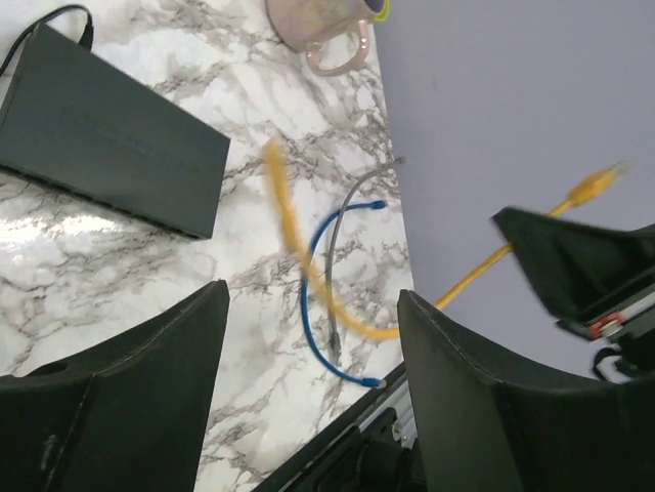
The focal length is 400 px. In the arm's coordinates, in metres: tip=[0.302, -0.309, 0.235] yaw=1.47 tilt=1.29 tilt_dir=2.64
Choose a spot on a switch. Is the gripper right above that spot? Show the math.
Switch: at (102, 132)
Where the gripper would land: (69, 317)
Error right in the picture ≈ -0.006 m (measured in the arm's xy plane; from this camera angle, the point appears right of the landing spot)
Error up in the picture ≈ 0.128 m
Picture right, in the arm's axes = (cos(yaw), sin(yaw)) = (cos(1.47), sin(1.47)) = (0.101, 0.995)
Picture up, in the arm's axes = (-sin(yaw), cos(yaw)) = (-0.995, 0.101)
Move = error right × picture right + error up × picture up = -0.006 × (0.101, 0.995) + 0.128 × (-0.995, 0.101) = (-0.128, 0.007) m
Target = tip + move = (0.302, -0.309) + (-0.128, 0.007) = (0.174, -0.302) m
Distance to move = √((-0.128)² + 0.007²) = 0.128 m
Lined up (within 0.02 m)? 0.128 ≥ 0.02, so no
